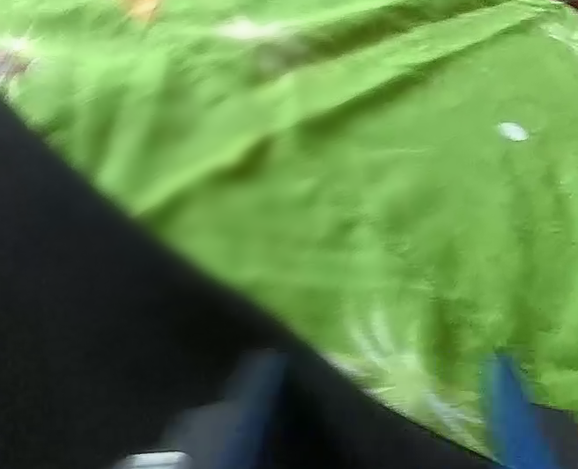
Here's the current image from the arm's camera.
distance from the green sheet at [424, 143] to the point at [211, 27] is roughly 113 mm
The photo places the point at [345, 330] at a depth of 154 mm.
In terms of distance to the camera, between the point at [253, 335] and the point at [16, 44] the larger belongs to the point at [16, 44].
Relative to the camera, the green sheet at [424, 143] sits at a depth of 206 mm.
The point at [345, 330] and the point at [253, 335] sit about 36 mm from each other.
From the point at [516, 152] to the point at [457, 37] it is 87 mm.
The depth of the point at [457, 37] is 262 mm.
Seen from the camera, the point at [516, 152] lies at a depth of 211 mm.
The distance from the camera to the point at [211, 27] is 238 mm.
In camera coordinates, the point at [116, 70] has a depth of 212 mm.
